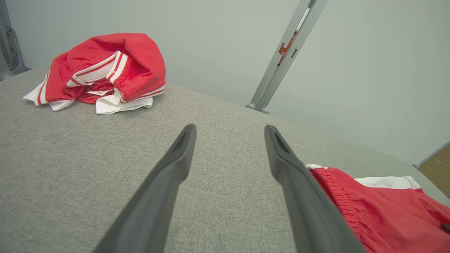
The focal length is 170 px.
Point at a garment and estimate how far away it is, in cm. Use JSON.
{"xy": [108, 74], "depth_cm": 24.9}
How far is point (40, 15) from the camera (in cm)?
56.5
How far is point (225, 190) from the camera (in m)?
0.211
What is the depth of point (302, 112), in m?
0.746
